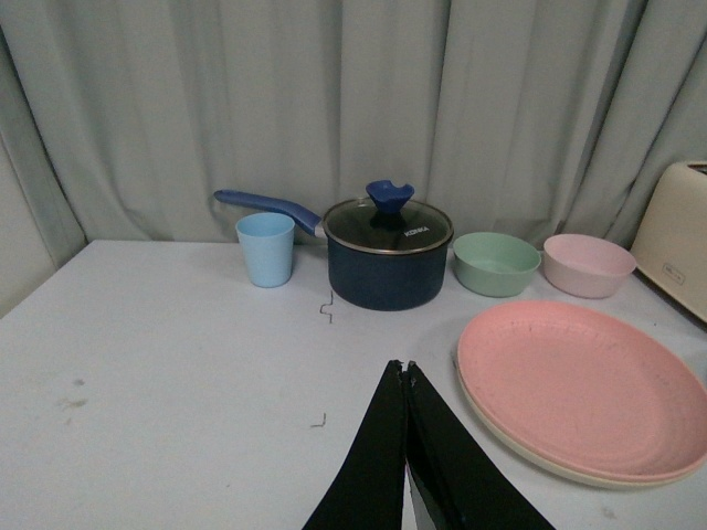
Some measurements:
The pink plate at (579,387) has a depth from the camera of 17.2 inches.
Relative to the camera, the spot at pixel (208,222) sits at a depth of 26.5 inches.
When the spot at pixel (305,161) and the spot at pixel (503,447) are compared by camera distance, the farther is the spot at pixel (305,161).
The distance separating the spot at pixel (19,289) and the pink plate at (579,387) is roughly 26.9 inches.
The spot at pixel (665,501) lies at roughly 13.6 inches from the camera.
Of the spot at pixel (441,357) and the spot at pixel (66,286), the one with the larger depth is the spot at pixel (66,286).
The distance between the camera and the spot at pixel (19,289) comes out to 22.5 inches.
